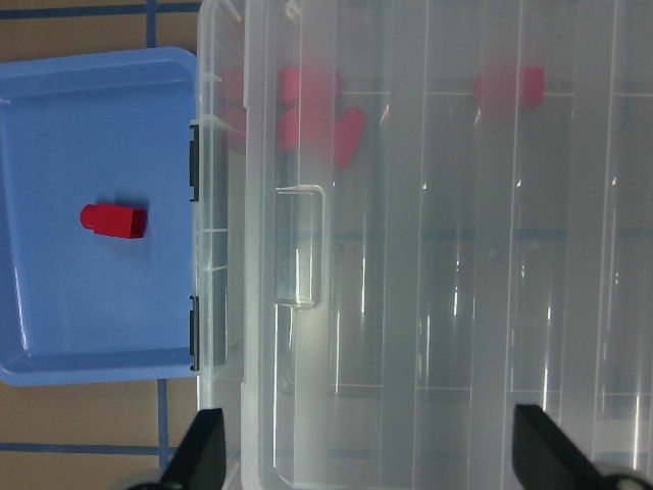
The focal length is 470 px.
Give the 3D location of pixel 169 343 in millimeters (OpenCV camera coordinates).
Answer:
(-171, 106, 502)

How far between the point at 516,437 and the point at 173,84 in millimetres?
460

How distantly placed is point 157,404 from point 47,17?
42.5 centimetres

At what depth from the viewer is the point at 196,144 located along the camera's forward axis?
0.320 m

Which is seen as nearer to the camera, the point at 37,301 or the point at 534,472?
the point at 534,472

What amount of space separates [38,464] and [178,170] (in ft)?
1.205

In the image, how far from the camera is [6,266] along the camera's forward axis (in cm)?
49.7

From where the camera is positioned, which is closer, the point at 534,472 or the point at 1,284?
the point at 534,472

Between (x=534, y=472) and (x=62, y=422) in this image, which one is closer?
(x=534, y=472)

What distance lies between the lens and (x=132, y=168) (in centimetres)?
49.2

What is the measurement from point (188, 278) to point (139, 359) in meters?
0.101

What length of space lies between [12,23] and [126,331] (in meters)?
0.342

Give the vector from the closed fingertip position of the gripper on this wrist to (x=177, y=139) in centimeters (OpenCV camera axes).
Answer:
(-17.0, -16.6, 32.5)

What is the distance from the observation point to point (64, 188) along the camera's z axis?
0.497 m

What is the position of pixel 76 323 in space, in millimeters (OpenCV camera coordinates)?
(-275, 85, 508)

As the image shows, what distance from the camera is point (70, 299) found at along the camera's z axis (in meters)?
0.506

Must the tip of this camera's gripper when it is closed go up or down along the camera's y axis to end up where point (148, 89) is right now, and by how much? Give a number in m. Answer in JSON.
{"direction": "up", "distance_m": 0.218}

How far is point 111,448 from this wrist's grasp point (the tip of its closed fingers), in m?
0.472

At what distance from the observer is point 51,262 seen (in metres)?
0.504

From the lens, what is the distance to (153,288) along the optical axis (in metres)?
0.499

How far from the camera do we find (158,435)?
51.5 cm

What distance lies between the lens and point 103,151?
0.492 m

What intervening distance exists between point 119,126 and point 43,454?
0.374 m

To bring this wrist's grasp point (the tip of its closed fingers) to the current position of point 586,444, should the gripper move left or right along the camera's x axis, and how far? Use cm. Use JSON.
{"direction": "right", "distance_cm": 13.9}

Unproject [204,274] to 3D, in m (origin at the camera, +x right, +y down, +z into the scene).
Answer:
(-0.084, 0.020, 0.315)
